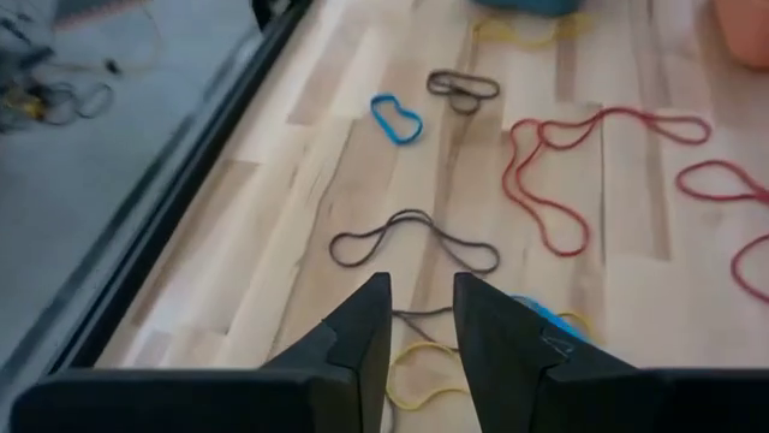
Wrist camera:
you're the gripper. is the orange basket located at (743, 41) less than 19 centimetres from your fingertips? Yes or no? No.
